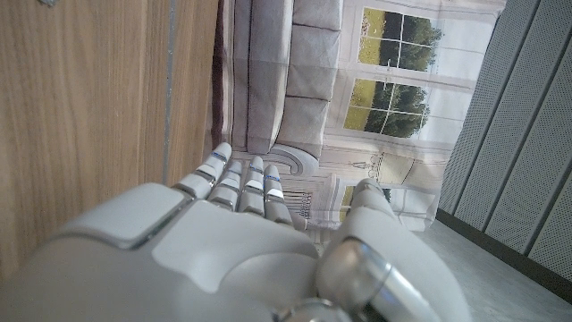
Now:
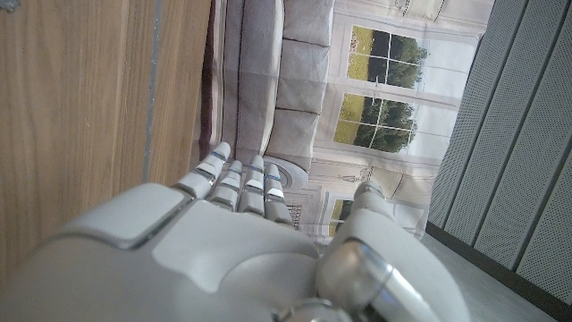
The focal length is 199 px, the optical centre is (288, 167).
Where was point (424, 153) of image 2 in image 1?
[437, 138]
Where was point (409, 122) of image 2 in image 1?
[422, 106]
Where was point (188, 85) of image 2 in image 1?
[200, 75]
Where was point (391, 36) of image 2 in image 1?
[404, 17]
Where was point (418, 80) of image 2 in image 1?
[432, 62]
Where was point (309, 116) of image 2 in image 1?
[319, 103]
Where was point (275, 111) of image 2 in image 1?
[285, 99]
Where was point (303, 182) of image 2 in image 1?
[314, 169]
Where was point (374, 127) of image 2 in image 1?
[385, 112]
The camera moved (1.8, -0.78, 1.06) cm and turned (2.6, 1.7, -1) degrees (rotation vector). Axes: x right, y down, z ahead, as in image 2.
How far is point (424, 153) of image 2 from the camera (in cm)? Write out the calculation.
Match in image 1: (437, 138)
Lens distortion: small
Corrected for the turn = (437, 138) rotated by (-2.6, -1.7, 1) degrees = (428, 150)
Disparity in x = 428 - 424 = 4 px, too small to triangulate
Depth by eye ≈ 71.0 cm
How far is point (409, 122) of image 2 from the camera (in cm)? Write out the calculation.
Match in image 1: (422, 106)
Lens distortion: small
Corrected for the turn = (422, 106) rotated by (-2.6, -1.7, 1) degrees = (413, 119)
Disparity in x = 413 - 409 = 4 px, too small to triangulate
Depth by eye ≈ 66.5 cm
